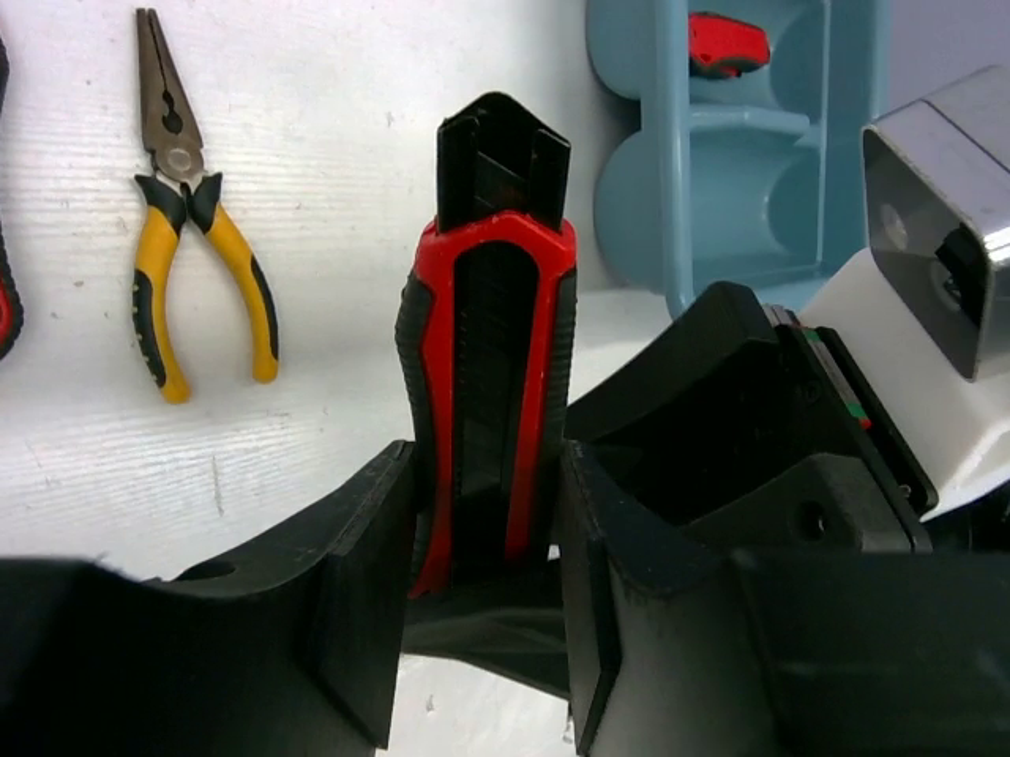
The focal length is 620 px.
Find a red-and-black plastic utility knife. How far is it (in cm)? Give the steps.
Pixel: (485, 322)
Opposite edges: (398, 344), (572, 344)
Size in the image = 572 − 398 = 174 px
Physical size ≈ 3.3 cm
Distance from the camera = focal length × physical size ÷ size in the image = 620 × 3.3 ÷ 174 = 11.8 cm
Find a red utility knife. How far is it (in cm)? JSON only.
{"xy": [731, 48], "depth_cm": 48.0}
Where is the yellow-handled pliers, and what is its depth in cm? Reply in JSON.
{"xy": [180, 193], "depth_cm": 25.7}
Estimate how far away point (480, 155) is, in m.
0.10
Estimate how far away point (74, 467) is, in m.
0.25
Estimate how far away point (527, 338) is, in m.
0.12
